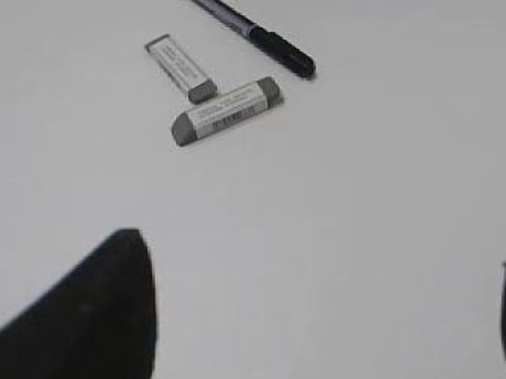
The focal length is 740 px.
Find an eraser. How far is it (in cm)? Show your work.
Pixel: (248, 101)
Edge pixels: (173, 133), (278, 88)
Size in pixels = √((278 − 173)² + (133 − 88)²) = 114 px
Actual size ≈ 6.4 cm
Distance from the camera = focal length × actual size / size in pixels = 740 × 6.4 / 114 = 41.5 cm
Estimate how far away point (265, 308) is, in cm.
35.8
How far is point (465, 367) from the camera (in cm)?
33.9
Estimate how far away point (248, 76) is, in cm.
44.6
